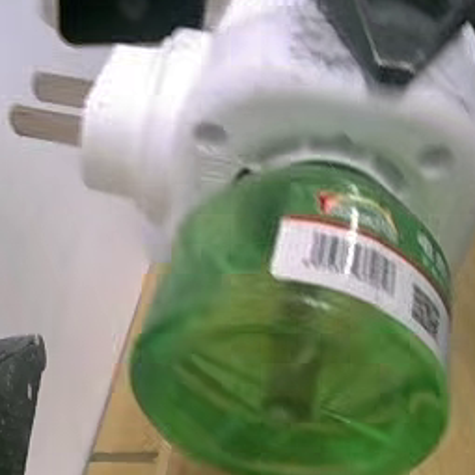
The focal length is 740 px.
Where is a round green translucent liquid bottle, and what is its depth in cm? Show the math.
Position in the image: (287, 379)
Edge pixels: (146, 326), (447, 326)
Apparent span = 447 - 146 = 301 px
Physical span ≈ 4.0 cm
Depth = focal length · physical span / apparent span = 740 · 4.0 / 301 = 9.8 cm
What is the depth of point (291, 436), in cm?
10.5
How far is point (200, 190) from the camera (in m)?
0.122
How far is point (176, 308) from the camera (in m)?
0.093
